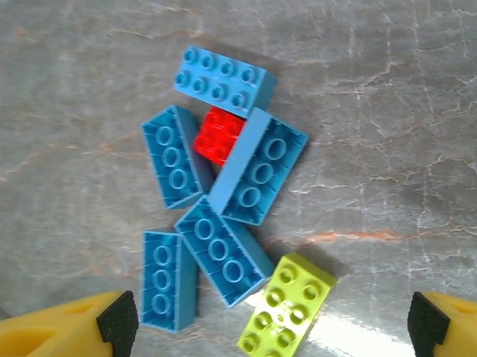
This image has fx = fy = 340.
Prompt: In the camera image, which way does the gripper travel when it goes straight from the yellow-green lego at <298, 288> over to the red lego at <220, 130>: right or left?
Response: Left

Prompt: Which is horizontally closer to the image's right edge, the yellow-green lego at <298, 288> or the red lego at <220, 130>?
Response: The yellow-green lego

